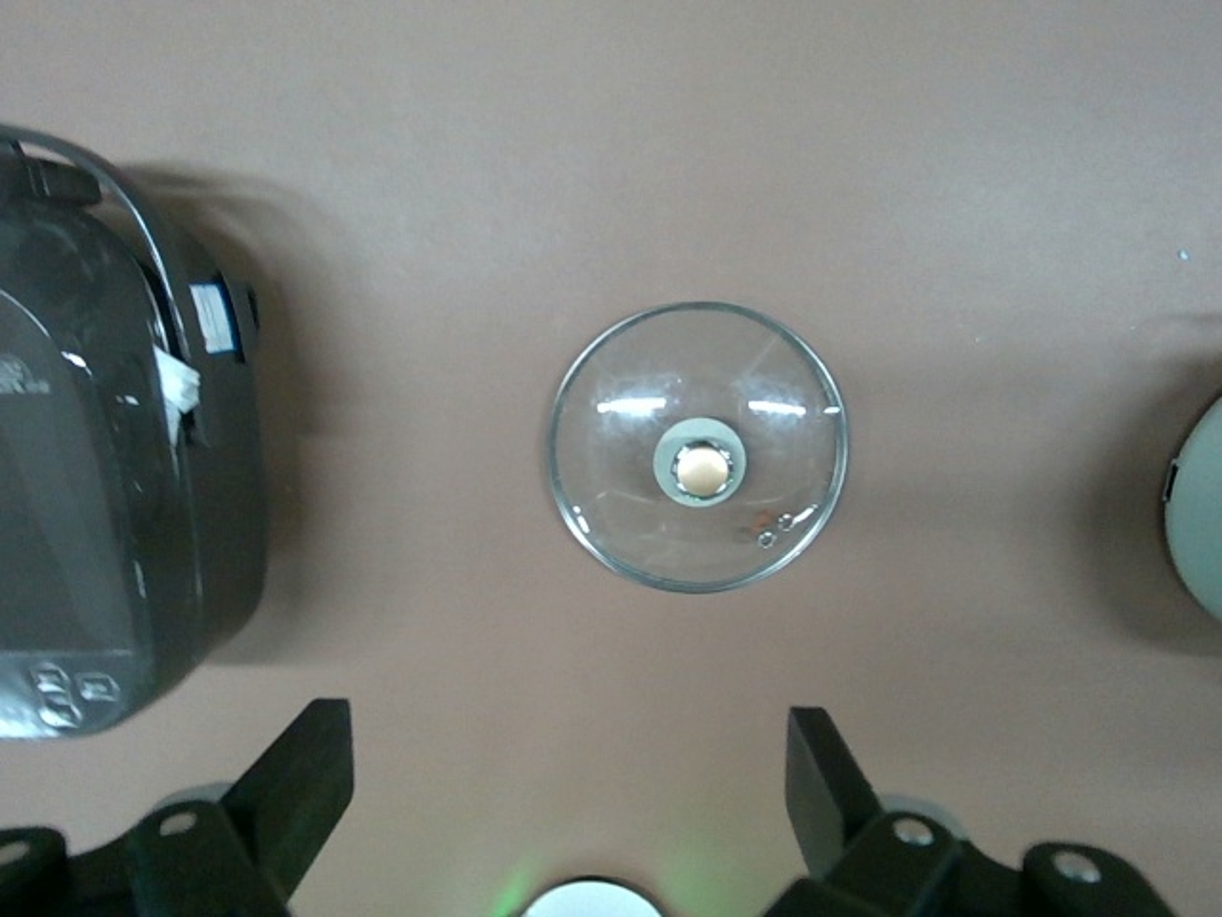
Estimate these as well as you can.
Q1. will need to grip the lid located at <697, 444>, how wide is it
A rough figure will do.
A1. 24 cm

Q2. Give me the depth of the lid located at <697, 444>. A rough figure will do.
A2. 55 cm

